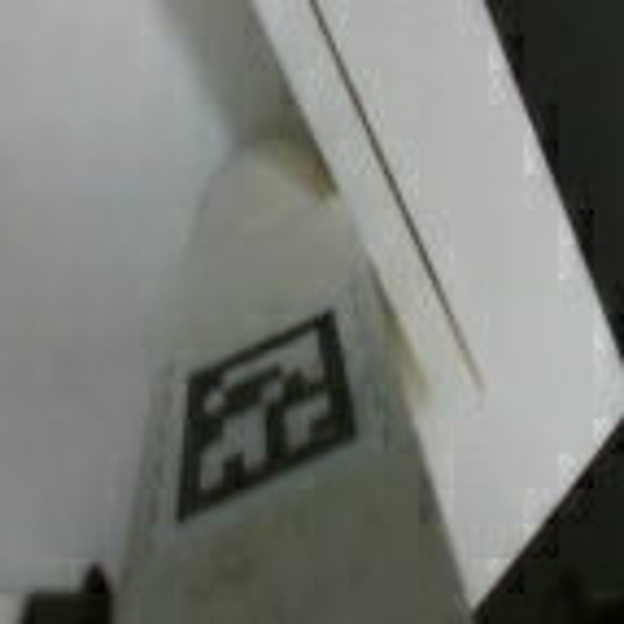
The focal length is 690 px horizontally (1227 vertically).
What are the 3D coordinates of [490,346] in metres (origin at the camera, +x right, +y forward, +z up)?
(0.032, 0.124, -0.003)

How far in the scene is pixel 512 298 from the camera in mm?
122

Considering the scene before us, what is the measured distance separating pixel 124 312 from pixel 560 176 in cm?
9.4

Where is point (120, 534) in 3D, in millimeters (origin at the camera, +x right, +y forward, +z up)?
(-43, 154, -28)

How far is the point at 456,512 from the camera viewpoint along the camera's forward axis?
0.425 feet

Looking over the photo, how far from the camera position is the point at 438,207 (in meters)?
0.117

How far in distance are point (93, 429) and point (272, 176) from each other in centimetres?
5.4

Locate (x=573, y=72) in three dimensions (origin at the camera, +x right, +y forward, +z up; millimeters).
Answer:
(54, 144, 28)

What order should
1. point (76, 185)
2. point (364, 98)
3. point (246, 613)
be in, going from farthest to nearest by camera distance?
point (76, 185) → point (364, 98) → point (246, 613)

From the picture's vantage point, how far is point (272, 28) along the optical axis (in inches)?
4.24

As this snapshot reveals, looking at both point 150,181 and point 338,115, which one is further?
point 150,181

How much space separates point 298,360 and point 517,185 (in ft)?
0.162

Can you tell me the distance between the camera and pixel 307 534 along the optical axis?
0.067 m

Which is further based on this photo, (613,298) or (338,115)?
(613,298)

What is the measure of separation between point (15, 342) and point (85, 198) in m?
0.024

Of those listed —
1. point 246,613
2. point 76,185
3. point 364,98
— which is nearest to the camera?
point 246,613

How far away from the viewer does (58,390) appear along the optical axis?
145 millimetres

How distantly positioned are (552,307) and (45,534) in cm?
10.9

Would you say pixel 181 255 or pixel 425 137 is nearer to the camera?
pixel 425 137

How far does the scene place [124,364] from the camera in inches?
5.73

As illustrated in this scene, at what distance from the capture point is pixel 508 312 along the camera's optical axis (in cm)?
12.2

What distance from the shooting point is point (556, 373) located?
0.414 ft

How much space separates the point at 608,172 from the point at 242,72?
7.9cm
